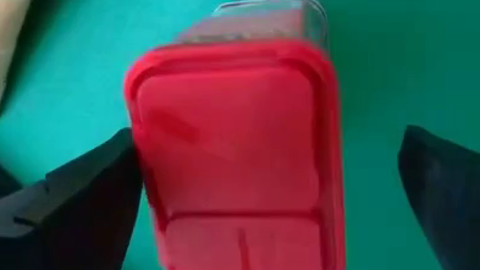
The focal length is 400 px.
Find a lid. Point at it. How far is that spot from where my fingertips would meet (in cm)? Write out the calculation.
Where the fingertips would meet: pixel (271, 150), depth ≈ 11.0 cm
Lid: pixel (235, 100), depth ≈ 7.8 cm
Forward = object depth - fingertip depth = 7.8 - 11.0 = -3.2 cm
Right of the fingertips ≈ -1.0 cm
Down from the fingertips ≈ -1.5 cm
Total distance = sqrt(forward^2 + right^2 + down^2) = sqrt((-3.2)^2 + (-1.0)^2 + (-1.5)^2) = 3.7 cm
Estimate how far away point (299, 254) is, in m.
0.088
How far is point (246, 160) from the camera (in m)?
0.082
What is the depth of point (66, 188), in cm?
7.0
